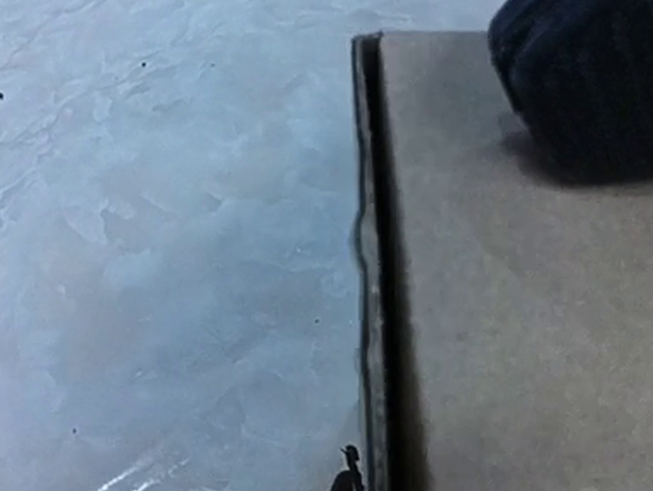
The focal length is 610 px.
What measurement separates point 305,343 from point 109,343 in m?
0.055

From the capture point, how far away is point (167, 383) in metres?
0.153

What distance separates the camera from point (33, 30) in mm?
261

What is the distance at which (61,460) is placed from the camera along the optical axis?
0.461 feet

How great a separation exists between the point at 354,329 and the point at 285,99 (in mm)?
98

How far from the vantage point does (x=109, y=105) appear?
0.729 ft

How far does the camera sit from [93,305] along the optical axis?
6.62 inches

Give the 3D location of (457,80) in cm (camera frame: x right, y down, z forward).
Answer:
(1.4, -1.8, 6.4)

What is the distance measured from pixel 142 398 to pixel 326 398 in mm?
48

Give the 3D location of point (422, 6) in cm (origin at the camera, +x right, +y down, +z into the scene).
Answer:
(4.3, -10.8, 25.7)

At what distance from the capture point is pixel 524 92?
47 mm

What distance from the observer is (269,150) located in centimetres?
20.3

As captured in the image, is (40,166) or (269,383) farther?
(40,166)

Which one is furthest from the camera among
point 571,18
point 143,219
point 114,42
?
point 114,42

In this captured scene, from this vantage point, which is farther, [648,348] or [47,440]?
[47,440]

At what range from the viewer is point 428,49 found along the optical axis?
2.64 inches

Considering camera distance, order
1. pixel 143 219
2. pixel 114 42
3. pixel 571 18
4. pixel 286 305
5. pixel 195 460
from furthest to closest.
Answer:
1. pixel 114 42
2. pixel 143 219
3. pixel 286 305
4. pixel 195 460
5. pixel 571 18

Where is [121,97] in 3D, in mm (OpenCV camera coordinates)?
(-81, -56, 224)

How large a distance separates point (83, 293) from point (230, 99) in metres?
0.093

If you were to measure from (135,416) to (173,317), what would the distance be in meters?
0.030

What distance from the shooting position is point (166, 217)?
0.615 feet

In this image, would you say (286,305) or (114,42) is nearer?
(286,305)
